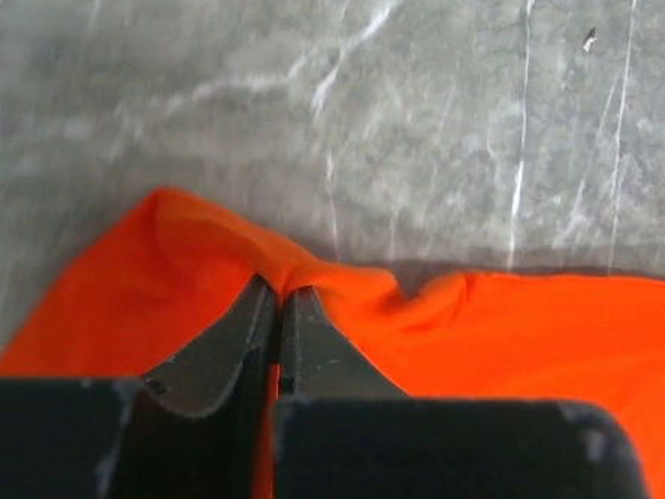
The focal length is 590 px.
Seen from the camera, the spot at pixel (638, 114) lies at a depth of 387 millimeters.
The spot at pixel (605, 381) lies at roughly 414 millimeters from the camera.
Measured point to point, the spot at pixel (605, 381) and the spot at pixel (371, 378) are 385 millimeters apart.
